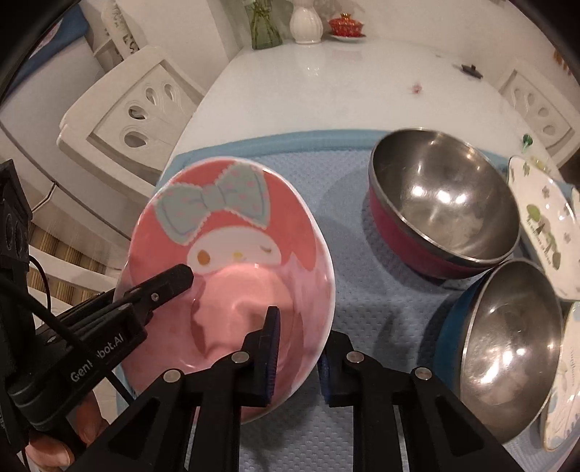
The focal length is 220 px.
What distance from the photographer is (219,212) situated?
0.468 feet

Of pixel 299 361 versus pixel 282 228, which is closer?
pixel 299 361

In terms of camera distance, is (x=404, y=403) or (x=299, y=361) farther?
(x=299, y=361)

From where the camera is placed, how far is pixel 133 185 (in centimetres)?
27.0

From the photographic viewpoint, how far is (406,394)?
6.1cm

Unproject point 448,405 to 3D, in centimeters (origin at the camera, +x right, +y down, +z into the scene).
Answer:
(5.0, 4.7, 4.7)

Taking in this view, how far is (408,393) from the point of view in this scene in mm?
61

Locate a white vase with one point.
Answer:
[306,21]

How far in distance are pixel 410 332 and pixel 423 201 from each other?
101 millimetres

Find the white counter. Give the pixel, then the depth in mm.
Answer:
(326,90), 275 mm

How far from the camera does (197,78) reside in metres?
0.408

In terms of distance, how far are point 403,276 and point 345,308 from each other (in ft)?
0.169

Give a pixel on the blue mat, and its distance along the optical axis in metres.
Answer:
(362, 290), 0.156 metres

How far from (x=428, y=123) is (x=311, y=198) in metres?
0.221

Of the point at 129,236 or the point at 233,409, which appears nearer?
the point at 233,409

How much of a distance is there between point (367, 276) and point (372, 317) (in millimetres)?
30

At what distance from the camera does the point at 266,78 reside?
1.057ft

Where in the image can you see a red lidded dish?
(346,25)

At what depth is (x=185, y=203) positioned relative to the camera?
0.134 meters

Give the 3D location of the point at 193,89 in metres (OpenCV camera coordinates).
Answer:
(-0.243, -0.413, 0.394)

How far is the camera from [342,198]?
0.184m
